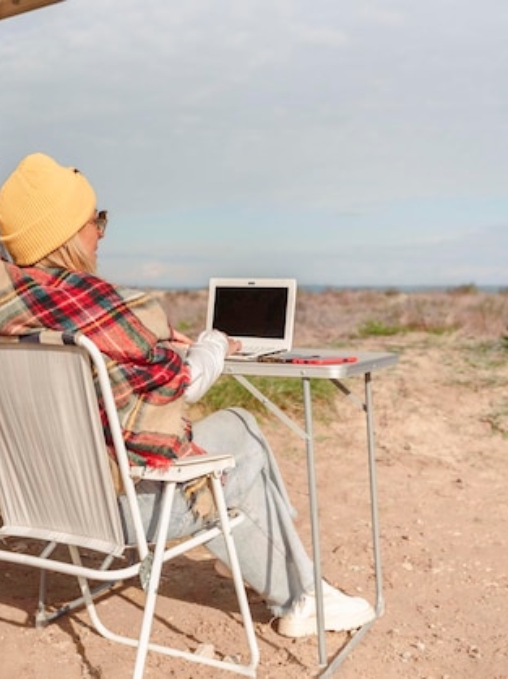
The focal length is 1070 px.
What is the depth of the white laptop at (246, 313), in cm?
346.9
